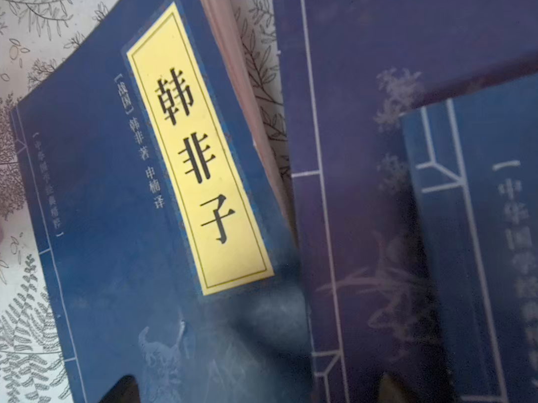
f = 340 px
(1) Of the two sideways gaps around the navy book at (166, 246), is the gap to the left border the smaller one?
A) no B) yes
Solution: B
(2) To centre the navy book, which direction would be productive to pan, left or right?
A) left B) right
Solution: A
